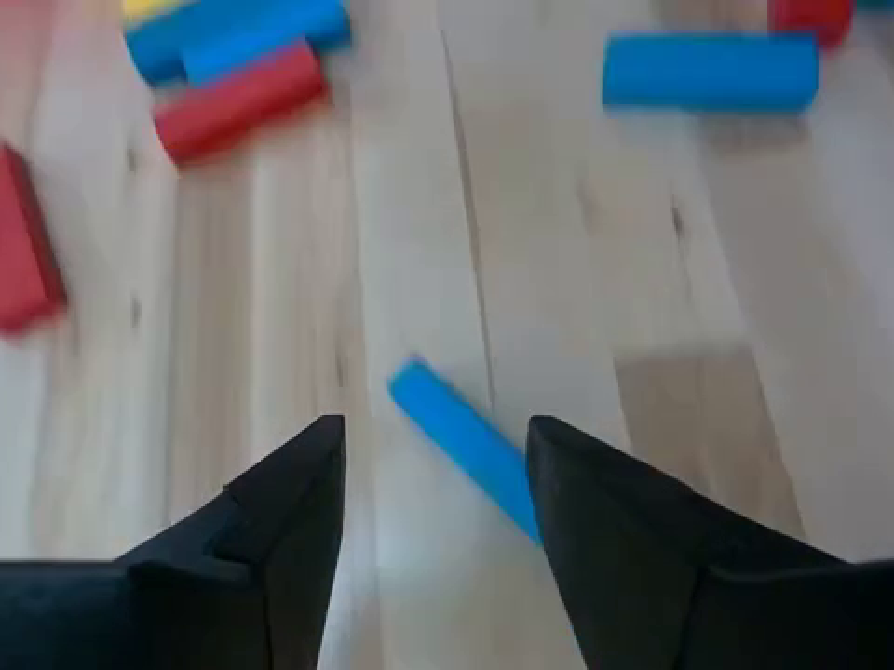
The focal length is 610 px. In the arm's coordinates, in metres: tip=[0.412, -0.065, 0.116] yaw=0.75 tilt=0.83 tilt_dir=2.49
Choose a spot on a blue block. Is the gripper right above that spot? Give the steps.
Blue block: at (464, 449)
Going straight down, the gripper lands at: (472, 534)
Gap right in the picture ~ 0.001 m
Gap up in the picture ~ 0.021 m
Picture right, in the arm's axes = (cos(yaw), sin(yaw)) = (cos(0.75), sin(0.75)) = (0.732, 0.682)
Picture up, in the arm's axes = (-sin(yaw), cos(yaw)) = (-0.682, 0.732)
Move = gap right * picture right + gap up * picture up = 0.001 * (0.732, 0.682) + 0.021 * (-0.682, 0.732) = (-0.014, 0.016) m
Goal = tip + move = (0.412, -0.065) + (-0.014, 0.016) = (0.398, -0.049) m
Distance to move = sqrt((-0.014)**2 + 0.016**2) = 0.021 m
Lined up (within 0.02 m)? 0.021 >= 0.02, so no
